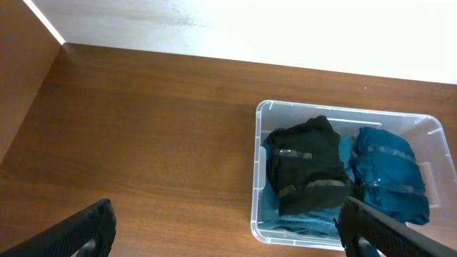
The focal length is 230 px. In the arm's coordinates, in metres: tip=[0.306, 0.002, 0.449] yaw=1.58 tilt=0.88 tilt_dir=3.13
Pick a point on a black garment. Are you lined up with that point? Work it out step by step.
Black garment: at (310, 181)
Where the gripper would land if lowered vertically: (221, 229)
Error right in the picture ~ 0.165 m
Error up in the picture ~ 0.082 m
Picture right, in the arm's axes = (cos(yaw), sin(yaw)) = (cos(1.58), sin(1.58)) = (-0.009, 1.000)
Picture up, in the arm's axes = (-sin(yaw), cos(yaw)) = (-1.000, -0.009)
Move = error right * picture right + error up * picture up = 0.165 * (-0.009, 1.000) + 0.082 * (-1.000, -0.009) = (-0.083, 0.164) m
New position = tip + move = (0.306, 0.002) + (-0.083, 0.164) = (0.223, 0.166) m
Distance to move = sqrt((-0.083)**2 + 0.164**2) = 0.184 m
Lined up (within 0.02 m)? 0.184 >= 0.02, so no
